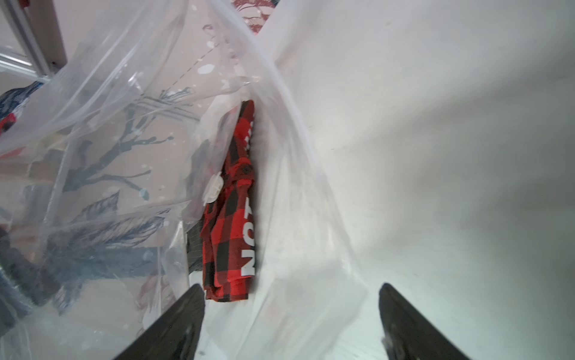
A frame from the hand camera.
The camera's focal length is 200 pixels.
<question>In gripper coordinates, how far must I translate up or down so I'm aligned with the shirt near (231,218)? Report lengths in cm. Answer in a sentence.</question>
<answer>For the arm to point straight at the shirt near (231,218), its up/down shift in the tool frame is 9.7 cm down.</answer>
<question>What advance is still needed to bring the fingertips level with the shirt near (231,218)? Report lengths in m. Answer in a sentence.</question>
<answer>Only counting the approach direction, the shirt near (231,218) is forward of the fingertip plane by 0.183 m.</answer>
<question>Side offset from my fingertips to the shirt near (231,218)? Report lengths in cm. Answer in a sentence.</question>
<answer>Relative to the jaws, the side-to-side position of the shirt near (231,218) is 8.5 cm to the left.</answer>
